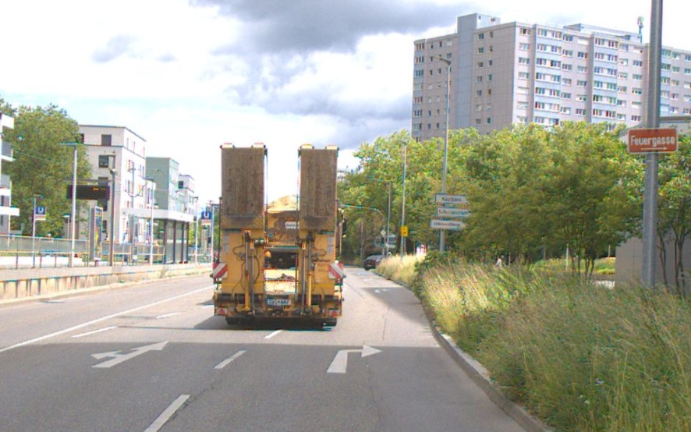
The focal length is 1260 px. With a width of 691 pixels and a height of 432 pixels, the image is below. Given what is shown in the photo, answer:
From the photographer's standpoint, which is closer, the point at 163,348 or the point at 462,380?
the point at 462,380

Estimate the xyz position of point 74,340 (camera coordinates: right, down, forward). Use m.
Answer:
(-4.53, 1.98, 20.97)

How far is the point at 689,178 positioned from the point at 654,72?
9.76 meters

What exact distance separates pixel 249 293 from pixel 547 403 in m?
13.6

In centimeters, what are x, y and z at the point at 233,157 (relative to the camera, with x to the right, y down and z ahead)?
(-214, -106, 2413)

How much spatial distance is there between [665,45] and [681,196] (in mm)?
9847

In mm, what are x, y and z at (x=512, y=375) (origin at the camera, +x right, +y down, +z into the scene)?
(1618, 1480, 12234)

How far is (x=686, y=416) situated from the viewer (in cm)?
832

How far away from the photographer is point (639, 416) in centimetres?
863

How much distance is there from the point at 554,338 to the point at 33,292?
85.6 ft

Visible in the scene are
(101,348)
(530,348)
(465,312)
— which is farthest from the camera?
(465,312)

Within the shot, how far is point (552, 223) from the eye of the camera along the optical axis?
3289 cm

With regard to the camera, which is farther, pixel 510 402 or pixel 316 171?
pixel 316 171

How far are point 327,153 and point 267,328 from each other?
3729 millimetres

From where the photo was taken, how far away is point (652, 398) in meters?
8.98

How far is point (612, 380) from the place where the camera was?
9953mm

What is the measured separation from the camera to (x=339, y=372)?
16.3 meters

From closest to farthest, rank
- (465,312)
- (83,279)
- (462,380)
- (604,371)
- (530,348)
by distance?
(604,371) < (530,348) < (462,380) < (465,312) < (83,279)

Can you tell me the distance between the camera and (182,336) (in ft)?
74.7

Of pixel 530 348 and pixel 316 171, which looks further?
pixel 316 171

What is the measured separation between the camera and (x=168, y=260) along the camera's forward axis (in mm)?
66434

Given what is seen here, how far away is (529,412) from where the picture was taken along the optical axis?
1149 centimetres

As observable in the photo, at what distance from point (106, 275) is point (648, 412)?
4060cm
